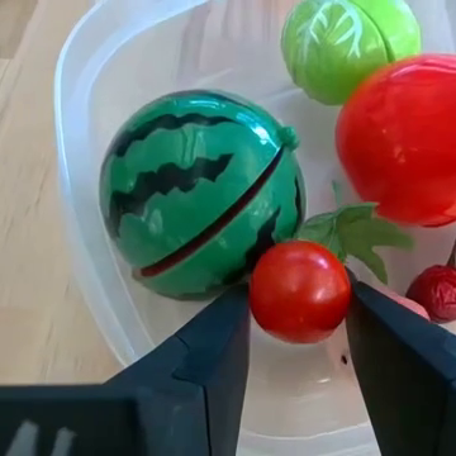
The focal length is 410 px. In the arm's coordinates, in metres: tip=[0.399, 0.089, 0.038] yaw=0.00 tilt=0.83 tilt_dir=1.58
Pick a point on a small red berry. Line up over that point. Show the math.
Small red berry: at (299, 290)
Spot straight below the gripper: (304, 299)
Error right in the image: about -0.003 m
Error up in the image: about -0.003 m
Image right, in the arm's axes = (cos(yaw), sin(yaw)) = (cos(0.00), sin(0.00)) = (1.000, 0.000)
Image up, in the arm's axes = (-sin(yaw), cos(yaw)) = (0.000, 1.000)
Move = error right * image right + error up * image up = -0.003 * (1.000, 0.000) + (-0.003) * (0.000, 1.000) = (-0.003, -0.003) m
New position = tip + move = (0.399, 0.089) + (-0.003, -0.003) = (0.396, 0.086) m
Distance to move = sqrt((-0.003)^2 + (-0.003)^2) = 0.004 m
Lined up to begin with (within 0.02 m)? 0.004 < 0.02, so yes
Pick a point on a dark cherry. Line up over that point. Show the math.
Dark cherry: at (442, 291)
Spot straight below the gripper: (304, 299)
Error right in the image: about 0.048 m
Error up in the image: about 0.010 m
Image right, in the arm's axes = (cos(yaw), sin(yaw)) = (cos(0.00), sin(0.00)) = (1.000, 0.000)
Image up, in the arm's axes = (-sin(yaw), cos(yaw)) = (0.000, 1.000)
Move = error right * image right + error up * image up = 0.048 * (1.000, 0.000) + 0.010 * (0.000, 1.000) = (0.048, 0.010) m
New position = tip + move = (0.399, 0.089) + (0.048, 0.010) = (0.447, 0.099) m
Distance to move = sqrt(0.048^2 + 0.010^2) = 0.049 m
Lined up to begin with (within 0.02 m)? 0.049 >= 0.02, so no
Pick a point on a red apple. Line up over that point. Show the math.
Red apple: at (440, 133)
Spot straight below the gripper: (304, 299)
Error right in the image: about 0.039 m
Error up in the image: about 0.044 m
Image right, in the arm's axes = (cos(yaw), sin(yaw)) = (cos(0.00), sin(0.00)) = (1.000, 0.000)
Image up, in the arm's axes = (-sin(yaw), cos(yaw)) = (0.000, 1.000)
Move = error right * image right + error up * image up = 0.039 * (1.000, 0.000) + 0.044 * (0.000, 1.000) = (0.039, 0.044) m
New position = tip + move = (0.399, 0.089) + (0.039, 0.044) = (0.438, 0.133) m
Distance to move = sqrt(0.039^2 + 0.044^2) = 0.059 m
Lined up to begin with (within 0.02 m)? 0.059 >= 0.02, so no
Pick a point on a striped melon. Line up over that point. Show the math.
Striped melon: at (199, 190)
Spot straight below the gripper: (304, 299)
Error right in the image: about -0.027 m
Error up in the image: about 0.023 m
Image right, in the arm's axes = (cos(yaw), sin(yaw)) = (cos(0.00), sin(0.00)) = (1.000, 0.000)
Image up, in the arm's axes = (-sin(yaw), cos(yaw)) = (0.000, 1.000)
Move = error right * image right + error up * image up = -0.027 * (1.000, 0.000) + 0.023 * (0.000, 1.000) = (-0.027, 0.023) m
New position = tip + move = (0.399, 0.089) + (-0.027, 0.023) = (0.372, 0.112) m
Distance to move = sqrt((-0.027)^2 + 0.023^2) = 0.035 m
Lined up to begin with (within 0.02 m)? 0.035 >= 0.02, so no
